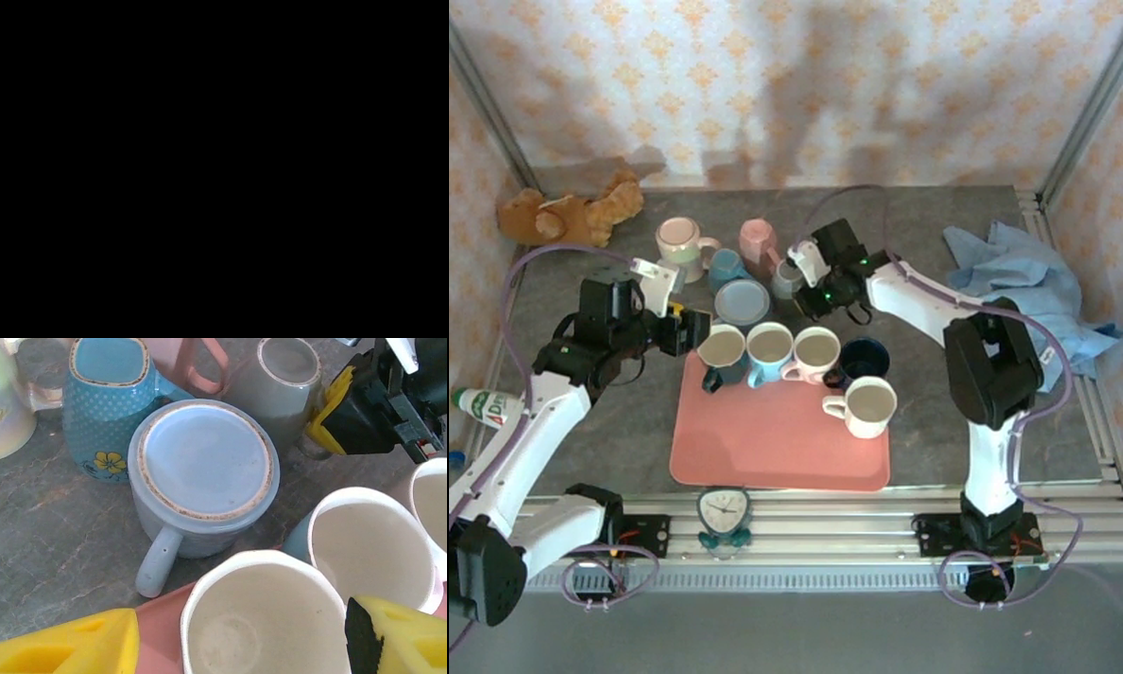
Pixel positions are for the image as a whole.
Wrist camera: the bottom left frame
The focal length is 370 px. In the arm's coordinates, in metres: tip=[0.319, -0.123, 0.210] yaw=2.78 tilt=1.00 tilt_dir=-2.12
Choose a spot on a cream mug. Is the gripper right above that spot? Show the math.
Cream mug: at (265, 630)
Spot straight below the gripper: (172, 663)
Error right in the picture ≈ 0.059 m
Error up in the picture ≈ 0.019 m
Picture right, in the arm's axes = (cos(yaw), sin(yaw)) = (cos(2.78), sin(2.78)) = (-0.935, 0.354)
Picture up, in the arm's axes = (-sin(yaw), cos(yaw)) = (-0.354, -0.935)
Move = error right × picture right + error up × picture up = 0.059 × (-0.935, 0.354) + 0.019 × (-0.354, -0.935) = (-0.062, 0.003) m
Target = tip + move = (0.319, -0.123) + (-0.062, 0.003) = (0.257, -0.120) m
Length of the move = √((-0.062)² + 0.003²) = 0.062 m
Lined up (within 0.02 m)? 0.062 ≥ 0.02, so no
